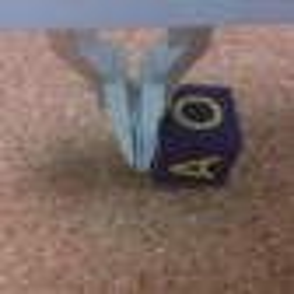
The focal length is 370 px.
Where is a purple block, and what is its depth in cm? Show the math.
Position in the image: (197, 141)
Endpoints: (159, 134), (239, 134)
Apparent size = 239 - 159 = 80 px
Physical size ≈ 3.7 cm
Distance from the camera = focal length × physical size / apparent size = 370 × 3.7 / 80 = 17.1 cm
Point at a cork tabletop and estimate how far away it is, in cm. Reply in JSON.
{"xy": [106, 236], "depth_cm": 16.8}
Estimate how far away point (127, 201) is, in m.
0.177
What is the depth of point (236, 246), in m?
0.161
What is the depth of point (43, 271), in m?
0.162
